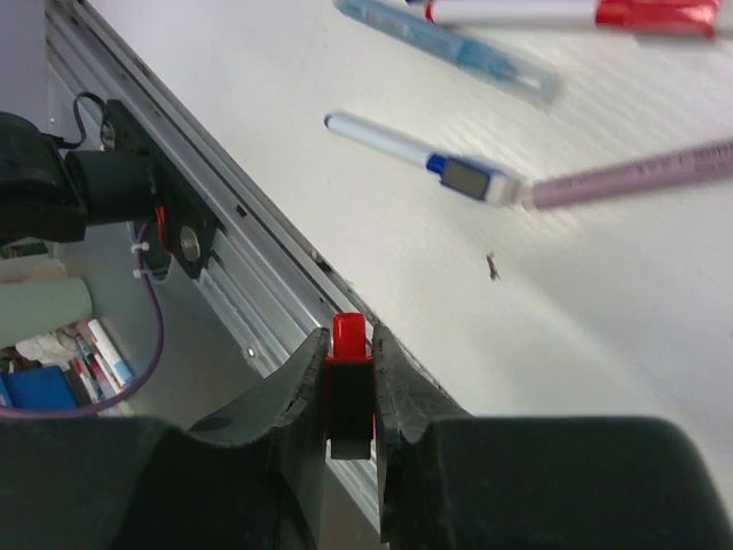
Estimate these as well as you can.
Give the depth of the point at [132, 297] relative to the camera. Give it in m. 0.523 metres
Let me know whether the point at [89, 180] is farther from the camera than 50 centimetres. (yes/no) no
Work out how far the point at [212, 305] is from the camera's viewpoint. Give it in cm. 39.0 centimetres
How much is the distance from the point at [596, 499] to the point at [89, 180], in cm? 40.4 centimetres
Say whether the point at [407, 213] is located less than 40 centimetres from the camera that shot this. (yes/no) yes
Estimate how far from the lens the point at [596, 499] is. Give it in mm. 30 millimetres
